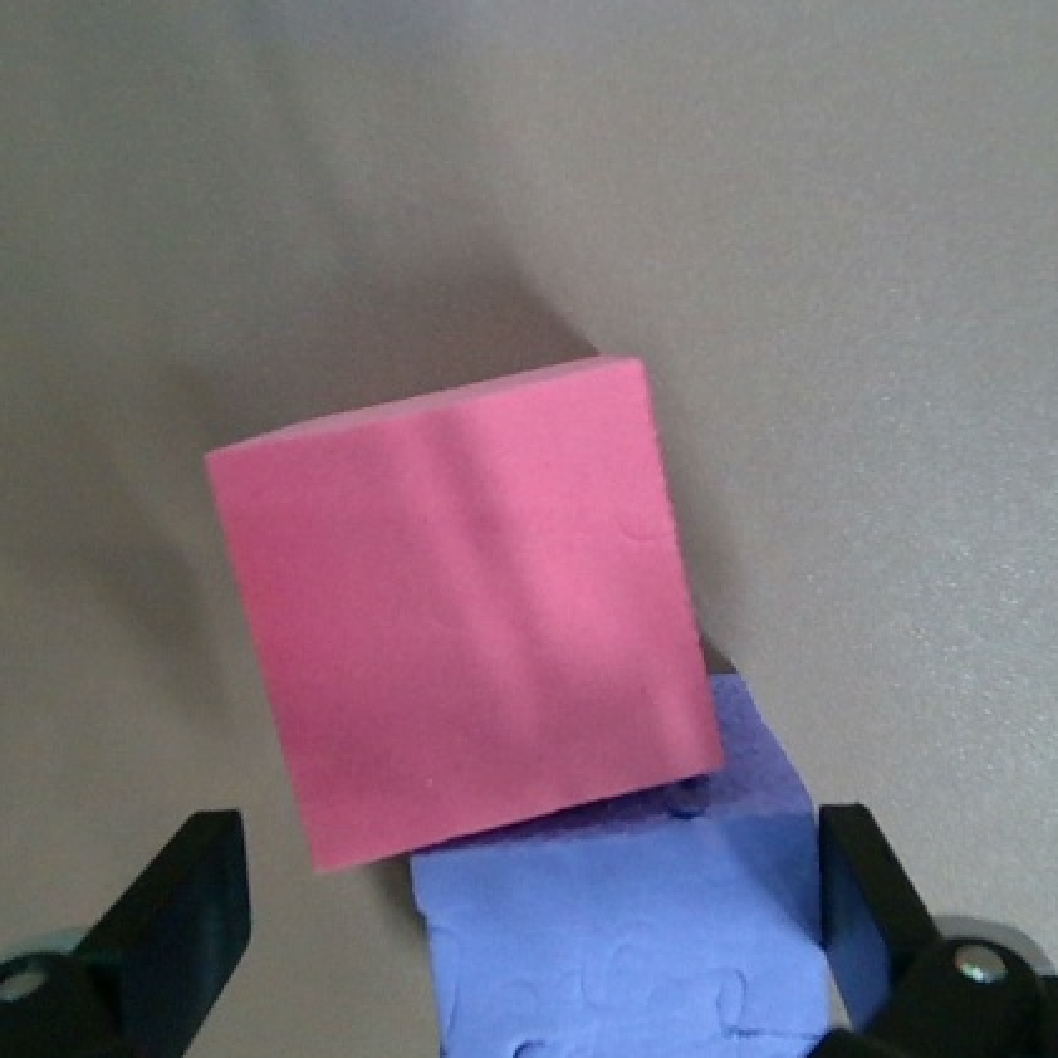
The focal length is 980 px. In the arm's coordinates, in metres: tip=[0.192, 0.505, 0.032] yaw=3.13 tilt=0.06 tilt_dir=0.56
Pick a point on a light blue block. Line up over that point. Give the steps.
Light blue block: at (634, 928)
Where the gripper would land: (535, 820)
Error right in the picture: about 0.017 m
Error up in the picture: about -0.005 m
Picture right, in the arm's axes = (cos(yaw), sin(yaw)) = (cos(3.13), sin(3.13)) = (-1.000, 0.012)
Picture up, in the arm's axes = (-sin(yaw), cos(yaw)) = (-0.012, -1.000)
Move = error right * picture right + error up * picture up = 0.017 * (-1.000, 0.012) + (-0.005) * (-0.012, -1.000) = (-0.017, 0.005) m
Goal = tip + move = (0.192, 0.505) + (-0.017, 0.005) = (0.175, 0.510) m
Length of the move = sqrt((-0.017)^2 + 0.005^2) = 0.018 m
Already lined up (within 0.02 m)? 0.018 < 0.02, so yes
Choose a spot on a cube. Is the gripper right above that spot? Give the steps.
Cube: at (456, 561)
Where the gripper would land: (535, 820)
Error right in the picture: about -0.007 m
Error up in the picture: about 0.051 m
Picture right, in the arm's axes = (cos(yaw), sin(yaw)) = (cos(3.13), sin(3.13)) = (-1.000, 0.012)
Picture up, in the arm's axes = (-sin(yaw), cos(yaw)) = (-0.012, -1.000)
Move = error right * picture right + error up * picture up = -0.007 * (-1.000, 0.012) + 0.051 * (-0.012, -1.000) = (0.006, -0.051) m
Goal = tip + move = (0.192, 0.505) + (0.006, -0.051) = (0.198, 0.454) m
Length of the move = sqrt(0.006^2 + (-0.051)^2) = 0.051 m
Lined up (within 0.02 m)? 0.051 >= 0.02, so no
